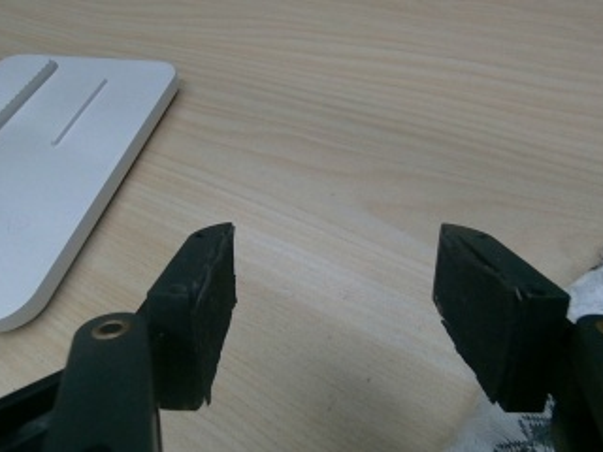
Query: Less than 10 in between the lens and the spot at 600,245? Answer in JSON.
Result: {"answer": true}
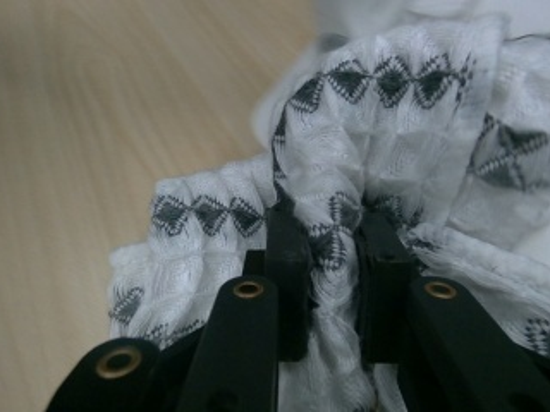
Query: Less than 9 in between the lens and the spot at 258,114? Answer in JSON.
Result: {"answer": true}
